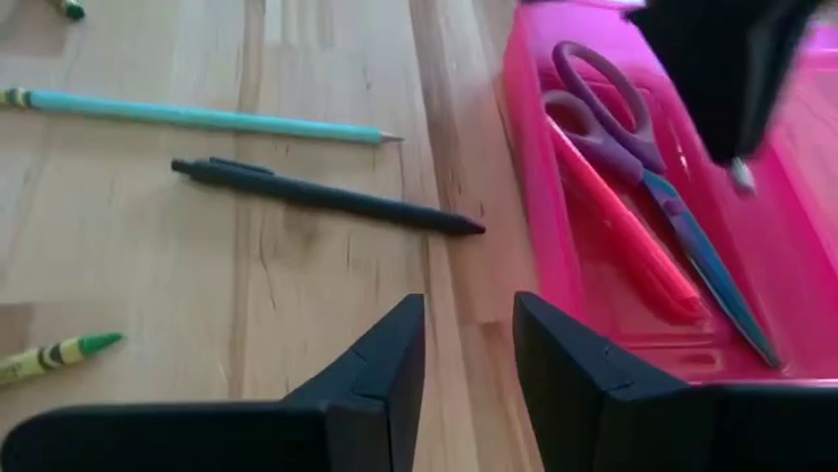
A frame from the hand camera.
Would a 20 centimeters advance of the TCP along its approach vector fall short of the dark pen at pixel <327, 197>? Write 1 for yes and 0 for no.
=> 0
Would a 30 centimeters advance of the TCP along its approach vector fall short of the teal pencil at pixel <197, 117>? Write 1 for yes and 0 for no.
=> 0
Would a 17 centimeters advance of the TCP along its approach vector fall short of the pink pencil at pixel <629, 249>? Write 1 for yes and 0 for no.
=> 0
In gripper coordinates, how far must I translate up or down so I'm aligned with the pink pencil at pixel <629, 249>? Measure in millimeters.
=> down 24 millimeters
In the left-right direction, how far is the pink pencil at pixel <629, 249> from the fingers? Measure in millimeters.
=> right 90 millimeters
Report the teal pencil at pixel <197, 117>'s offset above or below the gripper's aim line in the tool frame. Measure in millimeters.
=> up 39 millimeters
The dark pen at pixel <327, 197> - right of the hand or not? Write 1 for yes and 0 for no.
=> 0
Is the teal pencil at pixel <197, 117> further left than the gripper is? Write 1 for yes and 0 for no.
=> 1
